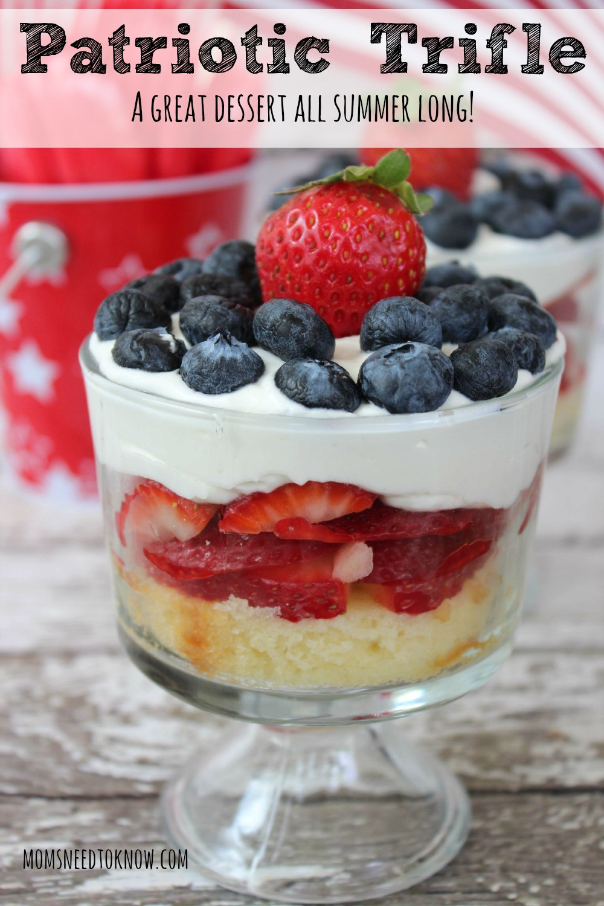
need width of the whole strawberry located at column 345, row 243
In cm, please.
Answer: 2.8 centimeters
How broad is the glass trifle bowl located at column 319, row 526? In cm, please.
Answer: 8.4 centimeters
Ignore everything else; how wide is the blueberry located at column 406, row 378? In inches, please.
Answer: 0.7 inches
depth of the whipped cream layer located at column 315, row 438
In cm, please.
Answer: 26.5 centimeters
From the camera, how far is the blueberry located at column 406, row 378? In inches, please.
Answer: 10.4 inches
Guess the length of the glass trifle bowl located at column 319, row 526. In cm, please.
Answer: 14.4 centimeters
